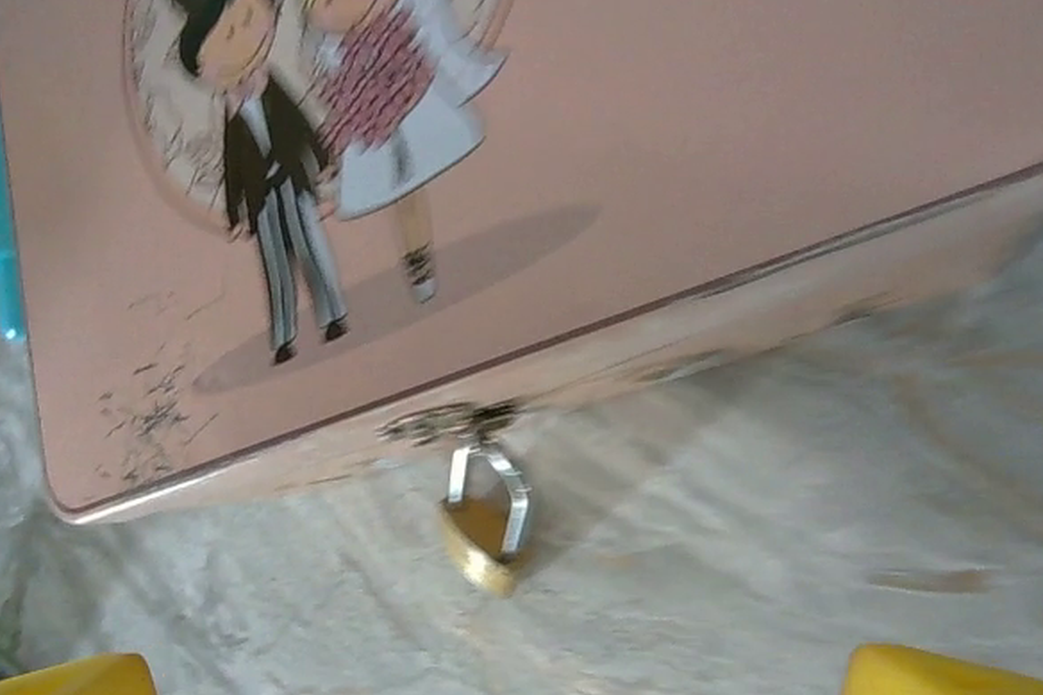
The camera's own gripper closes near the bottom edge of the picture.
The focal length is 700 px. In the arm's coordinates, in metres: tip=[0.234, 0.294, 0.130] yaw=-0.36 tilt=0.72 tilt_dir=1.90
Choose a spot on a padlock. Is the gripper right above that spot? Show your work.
Padlock: at (488, 527)
Where the gripper would land: (700, 578)
Gap right in the picture: about -0.057 m
Gap up in the picture: about 0.014 m
Picture right, in the arm's axes = (cos(yaw), sin(yaw)) = (cos(-0.36), sin(-0.36)) = (0.936, -0.352)
Picture up, in the arm's axes = (-sin(yaw), cos(yaw)) = (0.352, 0.936)
Move = gap right * picture right + gap up * picture up = -0.057 * (0.936, -0.352) + 0.014 * (0.352, 0.936) = (-0.048, 0.033) m
Goal = tip + move = (0.234, 0.294) + (-0.048, 0.033) = (0.186, 0.327) m
Length of the move = sqrt((-0.048)^2 + 0.033^2) = 0.058 m
Lined up (within 0.02 m)? 0.058 >= 0.02, so no
